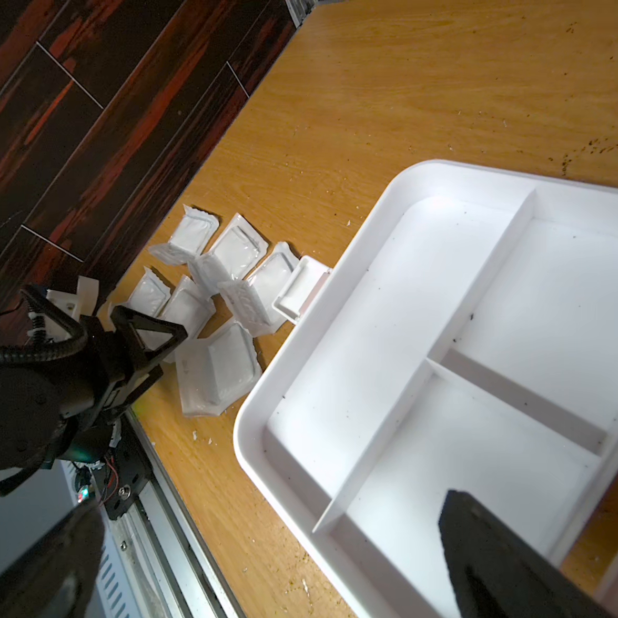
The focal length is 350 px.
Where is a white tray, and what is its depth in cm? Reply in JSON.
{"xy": [476, 362], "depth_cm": 18.6}
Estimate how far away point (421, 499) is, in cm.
17.6
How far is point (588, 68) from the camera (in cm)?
33.4
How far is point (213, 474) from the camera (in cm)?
37.8
